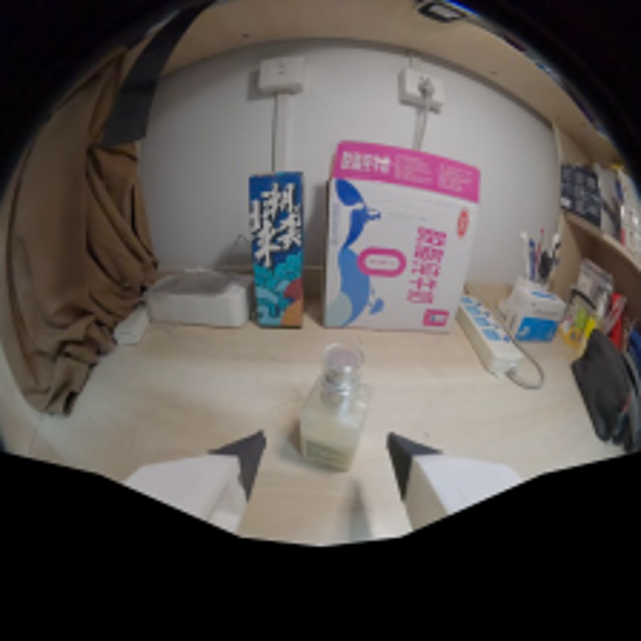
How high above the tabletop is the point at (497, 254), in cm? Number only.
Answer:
12
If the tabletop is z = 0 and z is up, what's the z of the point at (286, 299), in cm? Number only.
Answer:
5
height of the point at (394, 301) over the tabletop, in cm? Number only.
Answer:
6
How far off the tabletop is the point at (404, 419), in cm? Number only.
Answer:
0
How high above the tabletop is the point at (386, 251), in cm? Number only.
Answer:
13
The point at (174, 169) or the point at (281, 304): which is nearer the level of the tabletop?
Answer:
point at (281, 304)
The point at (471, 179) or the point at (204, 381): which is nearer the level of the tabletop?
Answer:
point at (204, 381)
